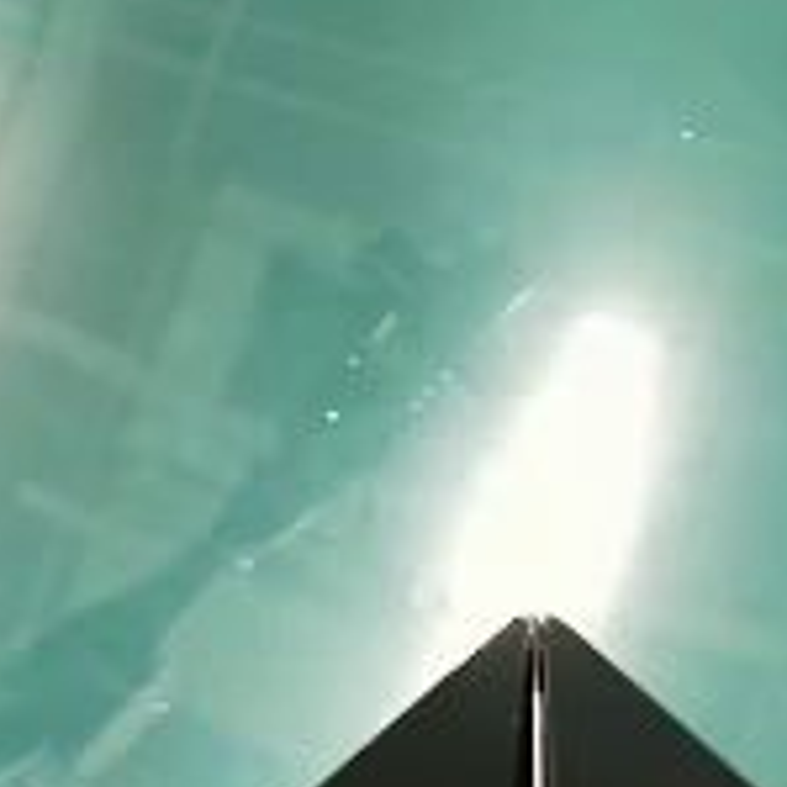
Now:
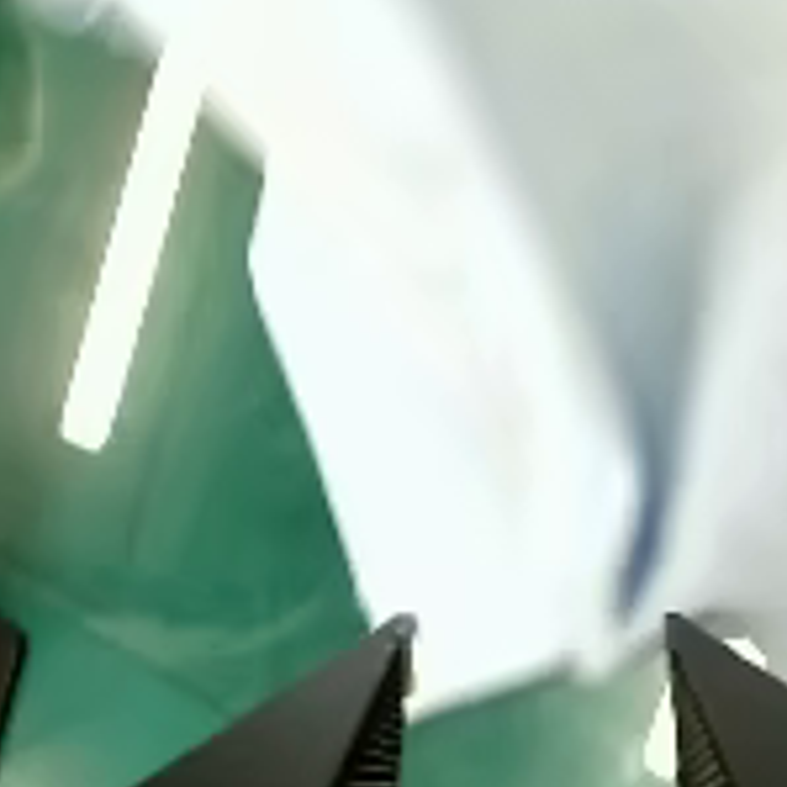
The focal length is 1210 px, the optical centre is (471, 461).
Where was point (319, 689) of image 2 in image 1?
on the gripper
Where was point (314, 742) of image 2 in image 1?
on the gripper
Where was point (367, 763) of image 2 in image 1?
on the gripper
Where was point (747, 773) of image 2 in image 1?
on the gripper
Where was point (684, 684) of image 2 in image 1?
on the gripper
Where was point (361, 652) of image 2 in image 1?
on the gripper
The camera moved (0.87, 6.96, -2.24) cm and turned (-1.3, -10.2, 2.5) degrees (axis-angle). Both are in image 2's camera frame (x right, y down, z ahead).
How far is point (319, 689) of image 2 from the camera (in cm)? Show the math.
In image 1: it moves with the camera, so can't triangulate
Depth: about 13.8 cm
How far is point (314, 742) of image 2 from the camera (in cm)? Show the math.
In image 1: it moves with the camera, so can't triangulate
Depth: about 12.4 cm
